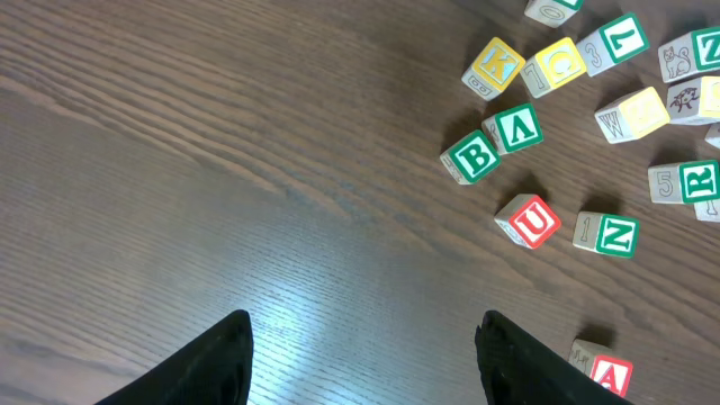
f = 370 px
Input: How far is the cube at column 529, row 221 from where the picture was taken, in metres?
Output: About 0.270 m from the camera.
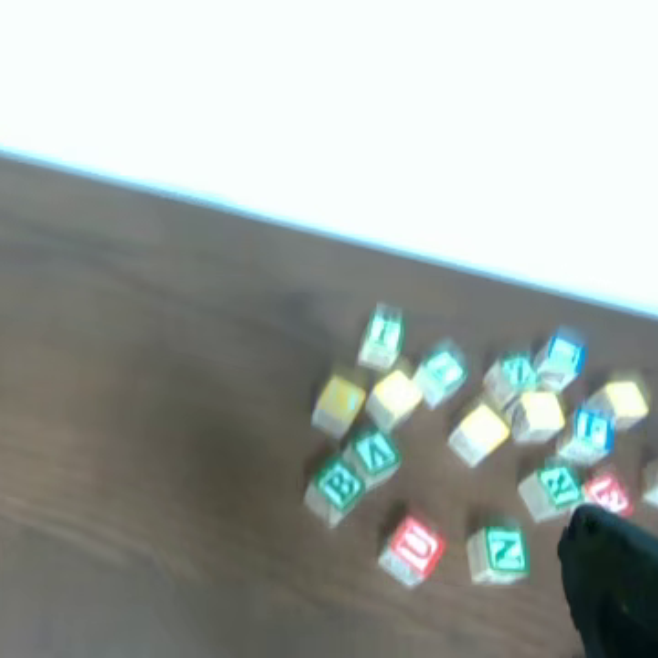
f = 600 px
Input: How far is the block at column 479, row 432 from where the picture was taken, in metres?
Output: About 0.460 m from the camera.
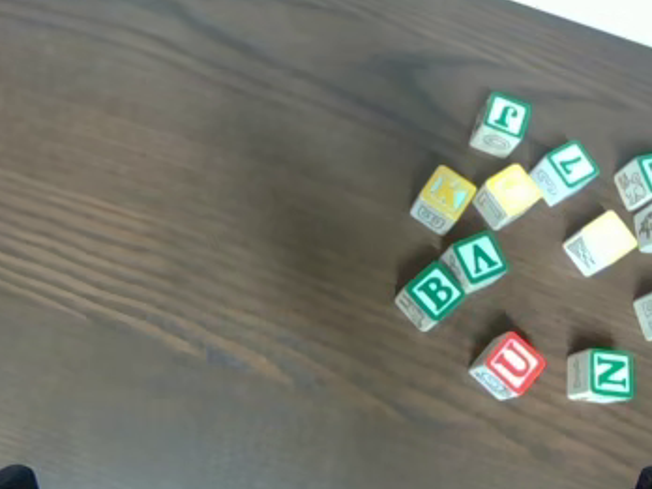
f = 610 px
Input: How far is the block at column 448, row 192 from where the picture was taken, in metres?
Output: About 0.406 m from the camera.
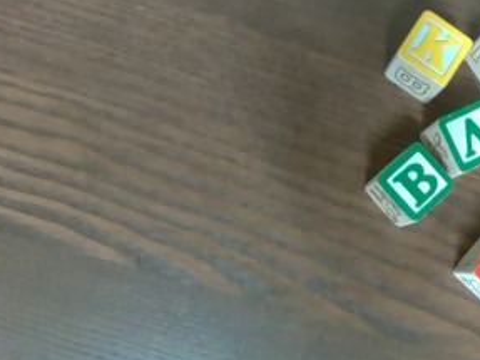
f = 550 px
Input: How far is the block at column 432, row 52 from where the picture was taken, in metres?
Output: About 0.276 m from the camera.
